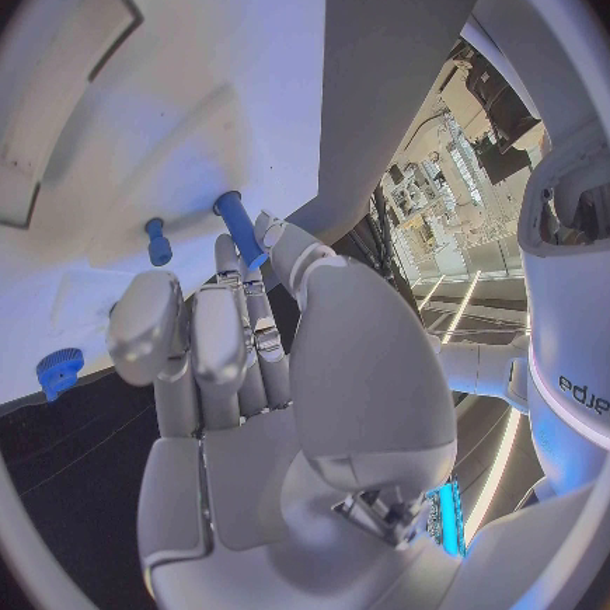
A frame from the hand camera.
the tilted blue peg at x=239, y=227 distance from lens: 11 cm
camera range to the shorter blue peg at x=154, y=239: 8 cm
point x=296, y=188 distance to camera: 17 cm
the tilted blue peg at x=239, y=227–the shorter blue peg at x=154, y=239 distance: 5 cm
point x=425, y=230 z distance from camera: 269 cm
